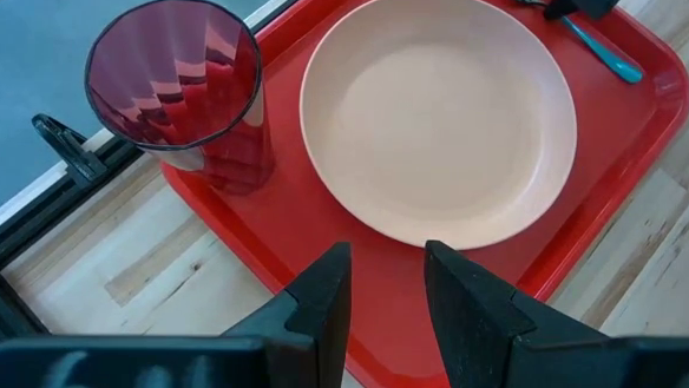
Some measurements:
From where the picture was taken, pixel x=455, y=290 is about 3.2 in away.
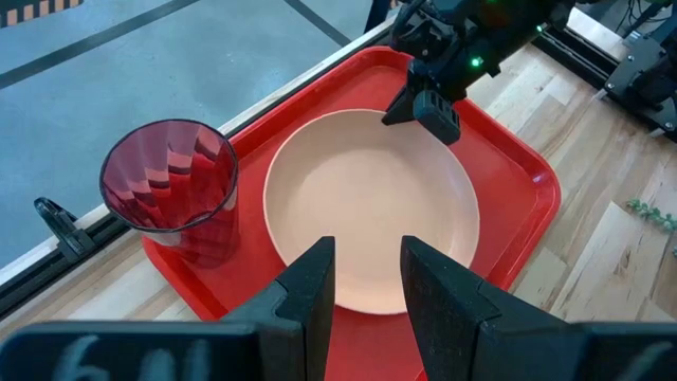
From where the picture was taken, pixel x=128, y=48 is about 60.0 in away.
